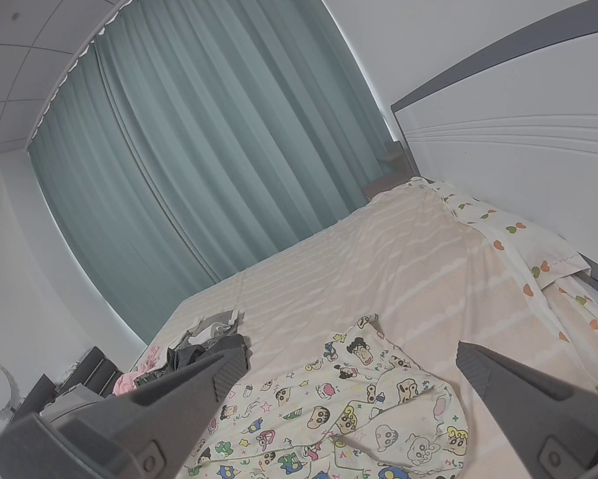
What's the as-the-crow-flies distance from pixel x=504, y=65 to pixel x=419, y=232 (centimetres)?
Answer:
44 cm.
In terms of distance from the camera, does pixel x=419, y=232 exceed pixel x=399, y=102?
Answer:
No.
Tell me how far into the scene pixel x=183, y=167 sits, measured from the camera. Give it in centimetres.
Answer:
160 cm.
